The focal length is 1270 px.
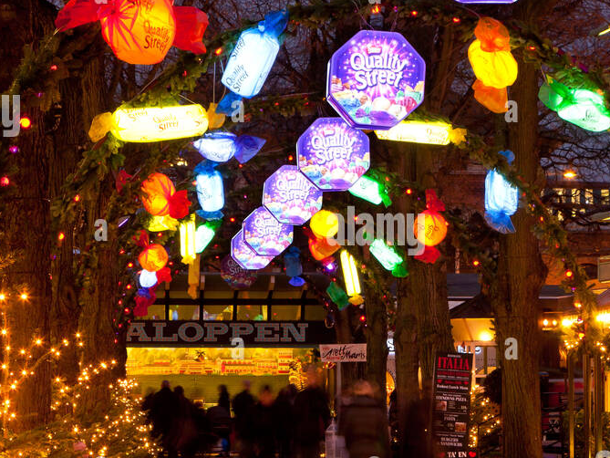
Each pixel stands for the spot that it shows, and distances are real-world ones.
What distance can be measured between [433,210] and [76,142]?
19.4 ft

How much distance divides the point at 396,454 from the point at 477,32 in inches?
812

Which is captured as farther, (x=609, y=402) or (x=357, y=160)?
(x=609, y=402)

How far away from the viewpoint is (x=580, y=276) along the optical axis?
18.4m

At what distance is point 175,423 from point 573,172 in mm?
12733

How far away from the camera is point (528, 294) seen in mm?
20508

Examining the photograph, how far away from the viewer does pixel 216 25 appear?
27742 mm

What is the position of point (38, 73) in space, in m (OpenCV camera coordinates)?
(-2.01, -1.18, 9.82)

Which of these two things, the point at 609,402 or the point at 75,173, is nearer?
the point at 75,173

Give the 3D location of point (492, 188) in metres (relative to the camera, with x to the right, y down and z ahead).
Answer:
(2.68, -0.58, 18.04)

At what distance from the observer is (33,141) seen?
460 inches

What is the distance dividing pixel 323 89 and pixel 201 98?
8.01 m

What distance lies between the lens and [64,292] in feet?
53.0

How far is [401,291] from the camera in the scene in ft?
88.7

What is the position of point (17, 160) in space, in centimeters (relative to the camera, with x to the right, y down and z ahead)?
(-241, -58, 1086)

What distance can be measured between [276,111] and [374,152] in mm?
8329

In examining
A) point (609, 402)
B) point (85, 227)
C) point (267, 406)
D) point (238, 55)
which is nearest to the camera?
point (238, 55)

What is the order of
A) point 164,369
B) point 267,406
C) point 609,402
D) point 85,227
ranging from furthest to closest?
point 164,369 > point 609,402 > point 267,406 > point 85,227

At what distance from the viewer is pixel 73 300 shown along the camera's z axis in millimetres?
16418

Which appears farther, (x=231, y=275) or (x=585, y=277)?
(x=231, y=275)

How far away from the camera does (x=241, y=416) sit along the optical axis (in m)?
21.6

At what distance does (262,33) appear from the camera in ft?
45.1

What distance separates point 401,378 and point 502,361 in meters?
6.54
